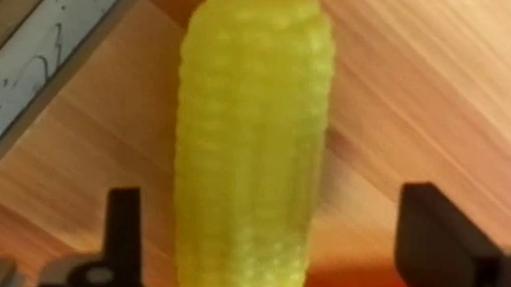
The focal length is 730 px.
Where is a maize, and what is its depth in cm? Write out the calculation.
Pixel: (255, 157)
Endpoints: (175, 159), (321, 168)
Size in pixels = sqrt((321 - 175)^2 + (168 - 159)^2) = 146 px
Real size: about 3.1 cm
Depth = focal length * real size / size in pixels = 730 * 3.1 / 146 = 15.5 cm
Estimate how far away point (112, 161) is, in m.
0.172
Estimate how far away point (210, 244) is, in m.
0.157
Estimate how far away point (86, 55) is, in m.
0.162
